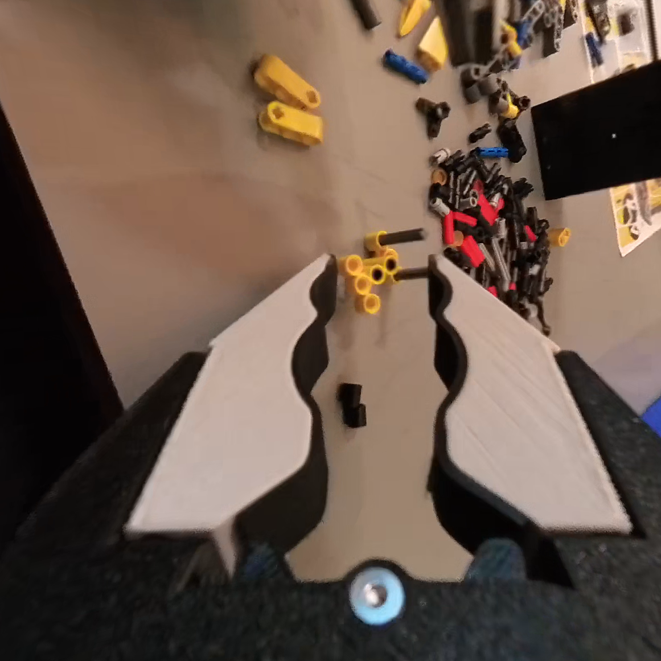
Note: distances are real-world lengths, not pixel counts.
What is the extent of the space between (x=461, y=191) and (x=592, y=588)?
0.193 m

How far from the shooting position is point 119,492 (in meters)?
0.074

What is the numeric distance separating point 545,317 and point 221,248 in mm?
204

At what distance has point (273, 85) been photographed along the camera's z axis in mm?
156

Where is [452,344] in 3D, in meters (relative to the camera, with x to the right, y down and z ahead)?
(0.028, 0.003, 0.101)

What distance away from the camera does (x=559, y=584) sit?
2.40 inches

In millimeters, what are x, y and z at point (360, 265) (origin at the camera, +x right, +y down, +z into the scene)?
(12, -25, 167)

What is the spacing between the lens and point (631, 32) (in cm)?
33.4

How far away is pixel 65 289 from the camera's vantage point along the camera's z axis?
134 millimetres

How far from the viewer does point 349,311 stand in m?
0.184

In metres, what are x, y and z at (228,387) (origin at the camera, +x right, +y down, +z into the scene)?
(-0.018, 0.010, 0.090)

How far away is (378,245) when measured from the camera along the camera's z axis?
183mm

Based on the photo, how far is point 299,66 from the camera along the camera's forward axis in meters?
0.167

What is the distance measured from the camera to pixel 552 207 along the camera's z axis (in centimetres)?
27.0
